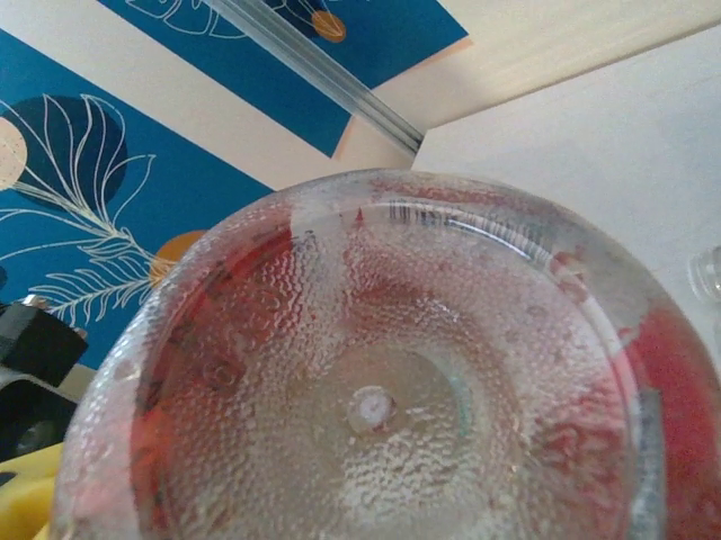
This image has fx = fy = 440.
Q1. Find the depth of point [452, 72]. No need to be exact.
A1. Somewhere near 68 cm.

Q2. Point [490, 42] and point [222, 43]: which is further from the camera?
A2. It's point [222, 43].

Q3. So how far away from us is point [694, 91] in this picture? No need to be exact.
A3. 44 cm.

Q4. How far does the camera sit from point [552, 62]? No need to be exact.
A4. Roughly 59 cm.

